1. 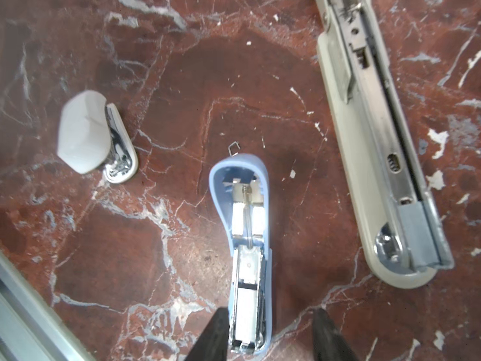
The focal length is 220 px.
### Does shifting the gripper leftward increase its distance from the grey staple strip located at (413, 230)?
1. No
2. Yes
2.

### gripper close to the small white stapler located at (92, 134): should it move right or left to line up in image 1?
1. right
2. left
2.

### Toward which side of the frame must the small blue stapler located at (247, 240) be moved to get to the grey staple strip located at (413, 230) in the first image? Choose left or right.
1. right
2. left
1.

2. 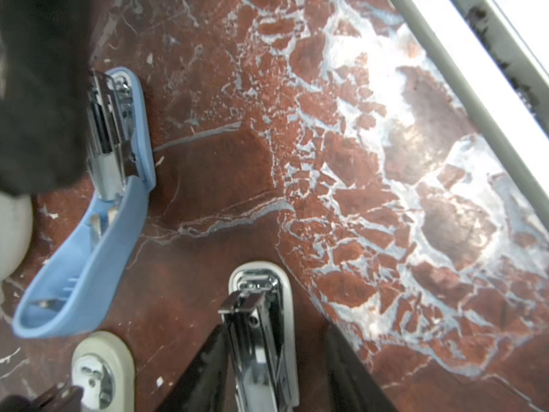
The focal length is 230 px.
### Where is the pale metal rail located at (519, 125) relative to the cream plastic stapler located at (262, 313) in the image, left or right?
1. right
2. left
1.

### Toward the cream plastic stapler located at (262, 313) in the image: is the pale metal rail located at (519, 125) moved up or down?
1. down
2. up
1.

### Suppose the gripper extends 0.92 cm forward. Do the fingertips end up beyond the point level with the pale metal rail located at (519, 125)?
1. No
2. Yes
1.

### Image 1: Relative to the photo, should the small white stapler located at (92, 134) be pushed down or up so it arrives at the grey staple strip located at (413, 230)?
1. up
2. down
2.

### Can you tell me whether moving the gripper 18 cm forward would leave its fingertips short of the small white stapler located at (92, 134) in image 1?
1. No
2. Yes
1.

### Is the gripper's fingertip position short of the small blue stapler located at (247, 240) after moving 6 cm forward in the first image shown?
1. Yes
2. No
2.

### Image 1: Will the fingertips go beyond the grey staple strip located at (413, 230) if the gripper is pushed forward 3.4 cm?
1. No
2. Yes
2.

